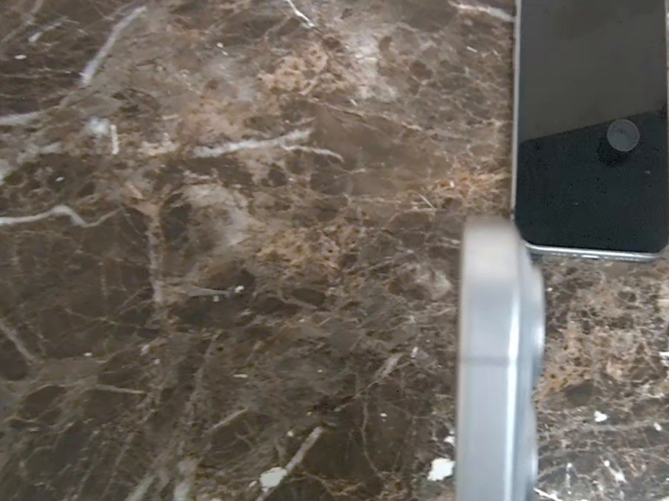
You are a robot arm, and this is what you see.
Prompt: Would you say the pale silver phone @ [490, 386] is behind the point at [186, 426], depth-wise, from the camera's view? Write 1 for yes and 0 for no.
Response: 0

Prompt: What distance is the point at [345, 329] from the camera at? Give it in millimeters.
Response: About 205 mm.

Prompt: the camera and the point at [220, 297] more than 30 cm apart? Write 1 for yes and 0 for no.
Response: 0

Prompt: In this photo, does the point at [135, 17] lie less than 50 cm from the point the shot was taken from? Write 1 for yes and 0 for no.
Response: 1

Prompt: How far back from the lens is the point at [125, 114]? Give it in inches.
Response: Depth: 9.7 in.

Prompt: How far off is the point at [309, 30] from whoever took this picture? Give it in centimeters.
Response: I'd say 24.4 cm.

